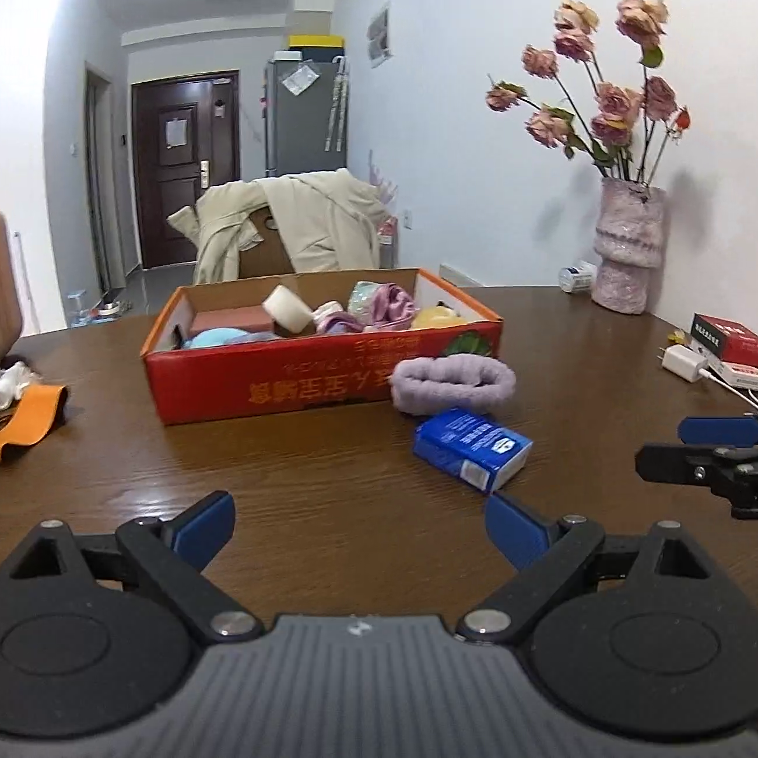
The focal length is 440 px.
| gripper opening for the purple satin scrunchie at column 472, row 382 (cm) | 4.1 |
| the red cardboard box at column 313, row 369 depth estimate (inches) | 14.2 |
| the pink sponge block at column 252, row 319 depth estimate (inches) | 19.5 |
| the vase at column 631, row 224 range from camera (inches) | 23.0 |
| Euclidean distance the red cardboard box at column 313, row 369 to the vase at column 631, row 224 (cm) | 59.4 |
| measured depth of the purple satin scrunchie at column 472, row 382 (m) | 0.339 |
